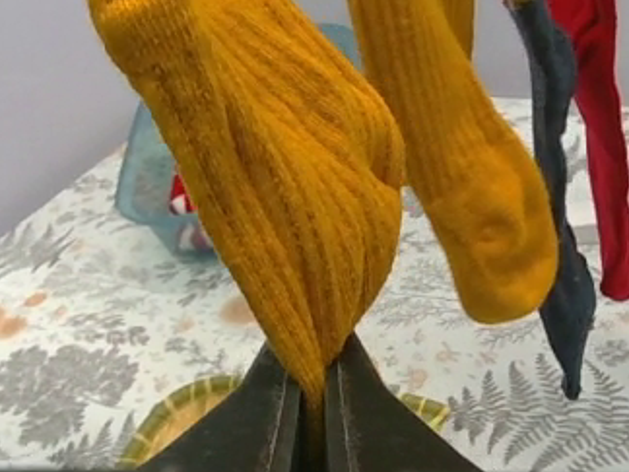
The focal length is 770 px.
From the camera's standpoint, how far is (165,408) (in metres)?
0.525

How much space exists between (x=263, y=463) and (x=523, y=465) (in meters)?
0.409

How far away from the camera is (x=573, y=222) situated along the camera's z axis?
0.586m

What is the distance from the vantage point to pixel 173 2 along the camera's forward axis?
0.100 metres

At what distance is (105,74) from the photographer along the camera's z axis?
0.987m

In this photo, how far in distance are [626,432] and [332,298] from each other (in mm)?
401

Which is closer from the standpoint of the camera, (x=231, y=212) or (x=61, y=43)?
(x=231, y=212)

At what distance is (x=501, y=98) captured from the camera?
0.824 meters

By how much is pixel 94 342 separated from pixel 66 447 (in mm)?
115

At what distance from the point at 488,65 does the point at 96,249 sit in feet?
1.512

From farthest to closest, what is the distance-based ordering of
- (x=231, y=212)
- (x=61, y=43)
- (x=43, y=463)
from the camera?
1. (x=61, y=43)
2. (x=43, y=463)
3. (x=231, y=212)

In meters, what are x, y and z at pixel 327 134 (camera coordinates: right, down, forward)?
(0.002, -0.015, 0.115)

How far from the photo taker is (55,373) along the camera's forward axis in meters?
0.644

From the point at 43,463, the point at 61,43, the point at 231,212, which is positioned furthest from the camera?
the point at 61,43

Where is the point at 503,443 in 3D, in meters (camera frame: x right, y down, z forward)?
(0.117, 0.129, 0.468)

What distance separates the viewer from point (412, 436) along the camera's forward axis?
0.091 metres

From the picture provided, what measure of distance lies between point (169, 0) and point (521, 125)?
0.696 m

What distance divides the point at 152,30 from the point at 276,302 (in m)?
0.040

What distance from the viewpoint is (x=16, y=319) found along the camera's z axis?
2.380ft

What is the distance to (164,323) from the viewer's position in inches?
25.92

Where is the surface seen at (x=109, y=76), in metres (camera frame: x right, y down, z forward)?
(-0.264, -0.206, 0.990)

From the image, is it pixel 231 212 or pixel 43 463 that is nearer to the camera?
pixel 231 212

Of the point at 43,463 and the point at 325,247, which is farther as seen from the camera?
the point at 43,463
